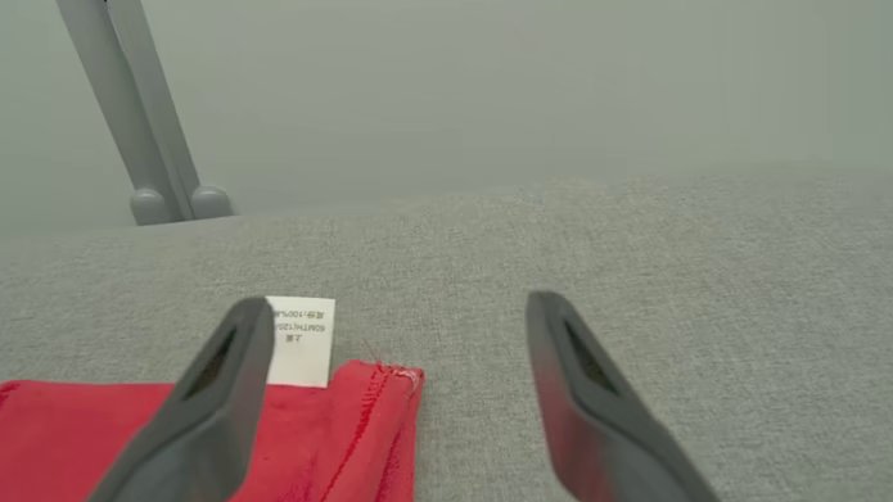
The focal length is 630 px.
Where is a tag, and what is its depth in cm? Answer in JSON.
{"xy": [303, 316], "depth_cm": 23.2}
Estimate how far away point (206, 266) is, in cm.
32.5
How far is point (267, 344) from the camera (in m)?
0.102
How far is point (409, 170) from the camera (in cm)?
67.8
